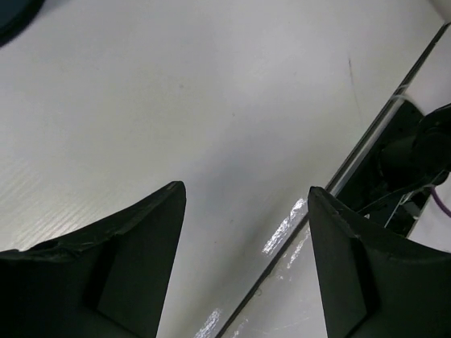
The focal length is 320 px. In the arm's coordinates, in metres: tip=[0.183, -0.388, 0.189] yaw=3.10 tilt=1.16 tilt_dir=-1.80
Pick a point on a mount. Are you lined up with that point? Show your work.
Mount: pixel (439, 150)
Where the gripper would land if lowered straight down: (180, 213)
Offset right in the picture ≈ 0.217 m
Offset up in the picture ≈ 0.059 m
Picture right, in the arm's axes = (cos(yaw), sin(yaw)) = (cos(3.10), sin(3.10)) = (-0.999, 0.042)
Picture up, in the arm's axes = (-sin(yaw), cos(yaw)) = (-0.042, -0.999)
Move = offset right · picture right + offset up · picture up = 0.217 · (-0.999, 0.042) + 0.059 · (-0.042, -0.999) = (-0.219, -0.050) m
New position = tip + move = (0.183, -0.388) + (-0.219, -0.050) = (-0.036, -0.438) m
Length of the move = √((-0.219)² + (-0.050)²) = 0.225 m
Lined up (within 0.02 m)? 0.225 ≥ 0.02, so no
